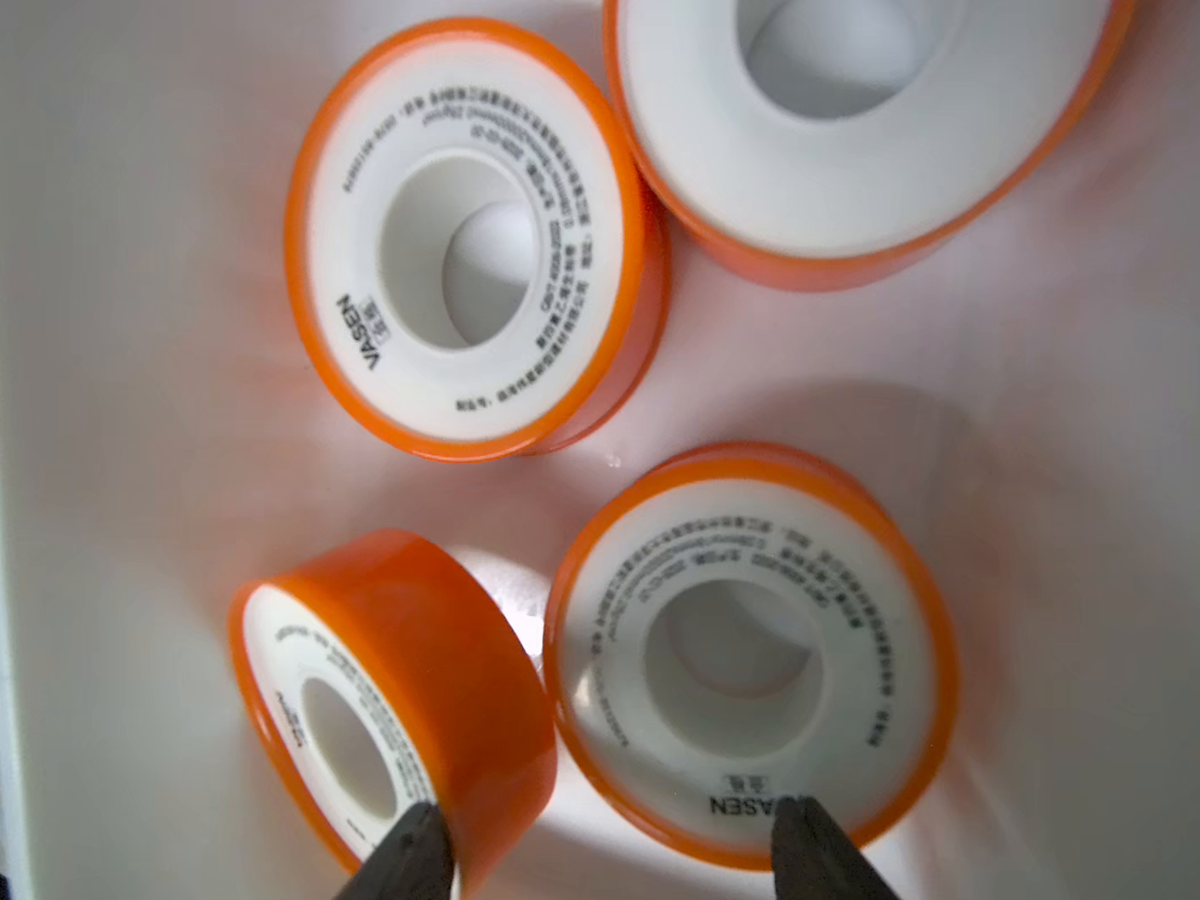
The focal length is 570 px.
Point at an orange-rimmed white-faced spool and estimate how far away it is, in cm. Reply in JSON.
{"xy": [474, 203], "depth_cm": 11.1}
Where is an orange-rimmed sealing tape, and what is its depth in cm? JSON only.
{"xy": [389, 682], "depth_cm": 8.6}
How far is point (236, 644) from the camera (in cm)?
11.5
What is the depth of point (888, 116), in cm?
8.2
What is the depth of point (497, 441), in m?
0.102
